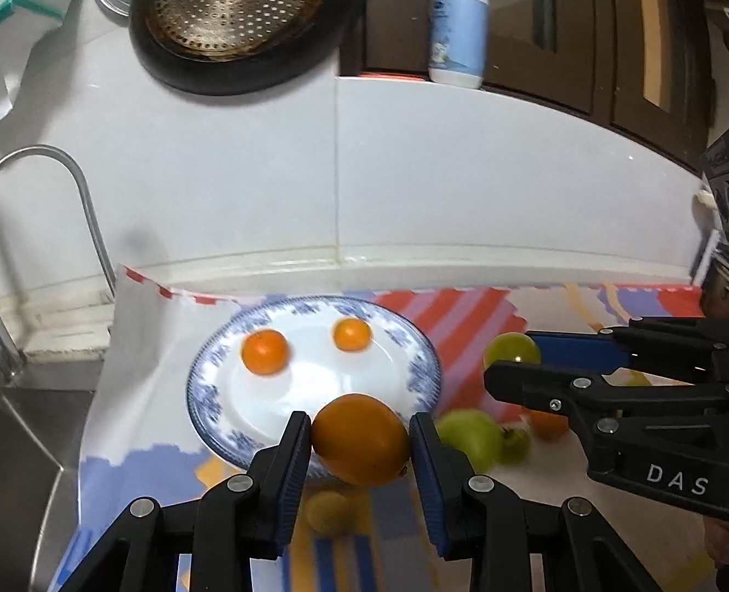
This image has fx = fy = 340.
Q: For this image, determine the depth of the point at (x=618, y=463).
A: About 6.7 cm.
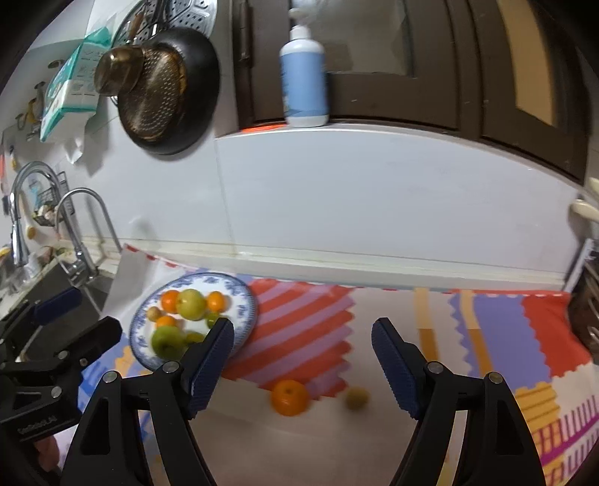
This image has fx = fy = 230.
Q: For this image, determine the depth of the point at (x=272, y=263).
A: About 37.9 cm.
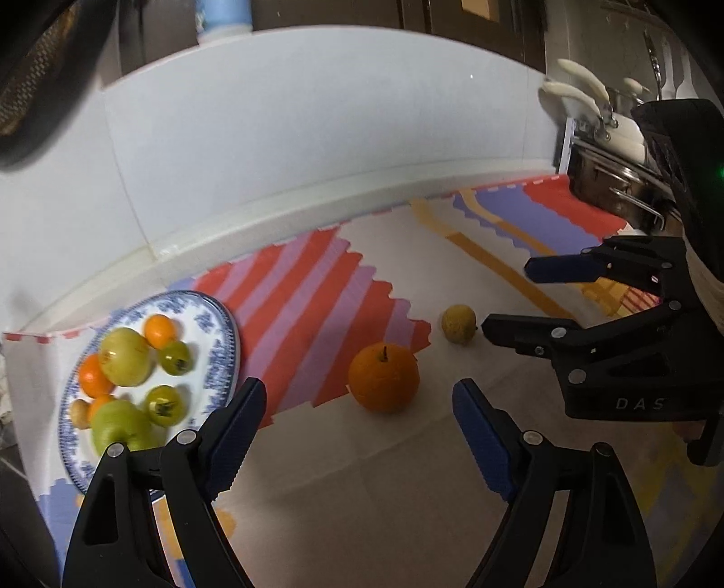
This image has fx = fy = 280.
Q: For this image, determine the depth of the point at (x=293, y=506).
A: About 11.8 cm.
